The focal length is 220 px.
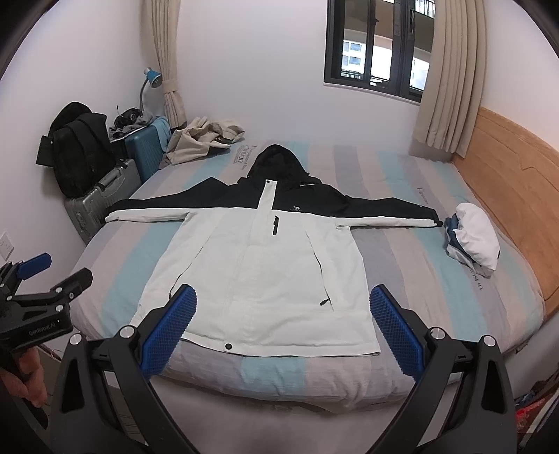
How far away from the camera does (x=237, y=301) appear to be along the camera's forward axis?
49.8cm

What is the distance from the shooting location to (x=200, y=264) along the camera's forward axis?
0.58 metres

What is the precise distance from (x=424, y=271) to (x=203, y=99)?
1.52 metres

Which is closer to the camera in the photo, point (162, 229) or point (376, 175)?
point (162, 229)

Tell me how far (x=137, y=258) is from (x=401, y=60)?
1.74 meters

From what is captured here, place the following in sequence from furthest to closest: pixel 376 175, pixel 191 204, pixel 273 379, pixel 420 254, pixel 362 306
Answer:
pixel 376 175, pixel 191 204, pixel 420 254, pixel 362 306, pixel 273 379

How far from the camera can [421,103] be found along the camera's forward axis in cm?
94.6

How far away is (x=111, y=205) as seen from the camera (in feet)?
2.68

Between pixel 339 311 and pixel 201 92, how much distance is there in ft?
4.74

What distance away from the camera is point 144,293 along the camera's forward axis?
48.1 cm

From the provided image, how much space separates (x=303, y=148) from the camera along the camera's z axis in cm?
123.6

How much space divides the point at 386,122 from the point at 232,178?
1.02 metres

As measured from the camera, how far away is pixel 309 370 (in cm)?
38.3

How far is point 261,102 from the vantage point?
1179mm

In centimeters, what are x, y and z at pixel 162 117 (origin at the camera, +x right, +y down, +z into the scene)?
(-79.4, -72.1, 112.9)

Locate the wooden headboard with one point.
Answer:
[514,175]

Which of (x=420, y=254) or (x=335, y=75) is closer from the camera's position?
(x=420, y=254)

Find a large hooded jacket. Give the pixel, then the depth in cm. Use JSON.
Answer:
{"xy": [266, 265], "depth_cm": 59.0}

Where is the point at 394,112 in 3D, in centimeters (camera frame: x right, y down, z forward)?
(71.2, -72.2, 108.9)
